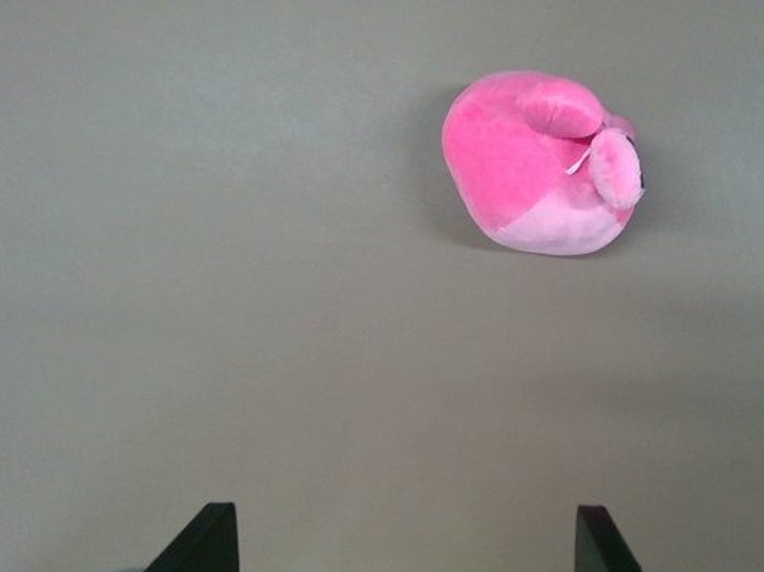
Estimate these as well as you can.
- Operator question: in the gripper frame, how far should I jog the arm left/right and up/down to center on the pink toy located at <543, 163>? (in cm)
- Right by 8.6 cm, then up by 16.0 cm.
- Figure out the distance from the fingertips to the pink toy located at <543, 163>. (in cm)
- Roughly 34.0 cm.
